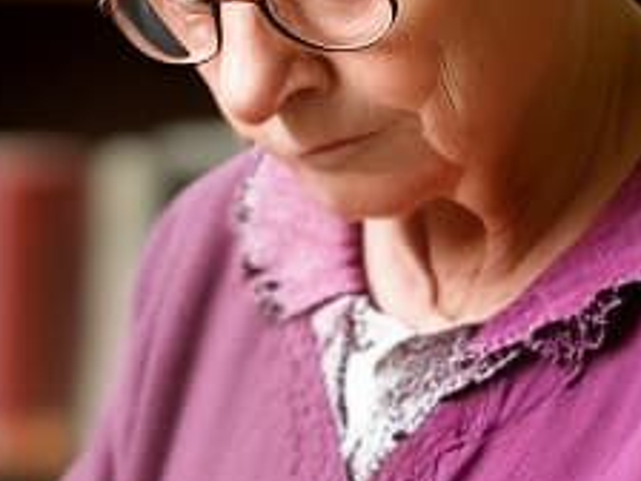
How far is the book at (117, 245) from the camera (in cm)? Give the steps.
Endpoints: (230, 129), (73, 421)
Physical size: about 31.8 cm
Apparent size = sqrt((230 - 73)^2 + (421 - 129)^2) = 332 px
Focal length: about 4830 px
Depth = focal length * physical size / apparent size = 4830 * 31.8 / 332 = 462.6 cm
